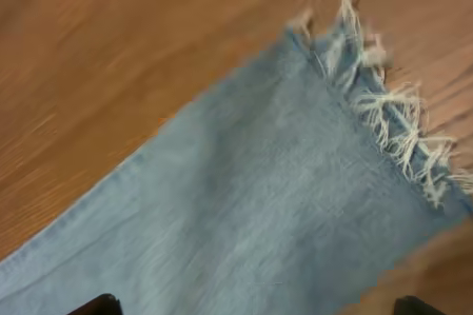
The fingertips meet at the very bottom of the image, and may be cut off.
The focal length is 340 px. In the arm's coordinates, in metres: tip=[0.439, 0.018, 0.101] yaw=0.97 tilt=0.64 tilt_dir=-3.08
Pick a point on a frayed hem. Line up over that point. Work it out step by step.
Frayed hem: at (397, 125)
Spot straight below the gripper: (335, 261)
Error right in the picture ≈ 0.034 m
Error up in the picture ≈ 0.073 m
Picture right, in the arm's axes = (cos(yaw), sin(yaw)) = (cos(0.97), sin(0.97)) = (0.565, 0.825)
Picture up, in the arm's axes = (-sin(yaw), cos(yaw)) = (-0.825, 0.565)
Move = error right * picture right + error up * picture up = 0.034 * (0.565, 0.825) + 0.073 * (-0.825, 0.565) = (-0.041, 0.069) m
Goal = tip + move = (0.439, 0.018) + (-0.041, 0.069) = (0.398, 0.087) m
Distance to move = sqrt((-0.041)^2 + 0.069^2) = 0.080 m
Lined up before the move (within 0.02 m)? 0.080 >= 0.02, so no
